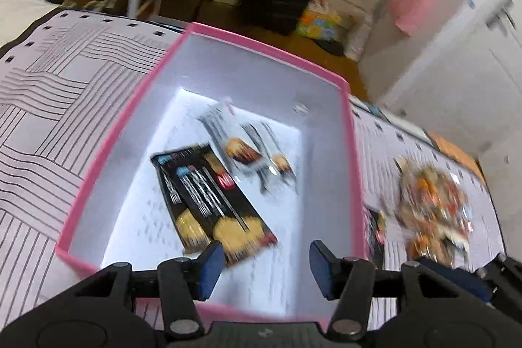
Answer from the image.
**If objects were handed over in order from the top of the image to the bottom, which of the black snack pack at <212, 205> or the pale snack pack at <249, 146> would be handed over first?**
the pale snack pack

**Cutting away the image from the bottom up, is the pale snack pack at <249, 146> gone before the black snack pack at <212, 205>?**
no

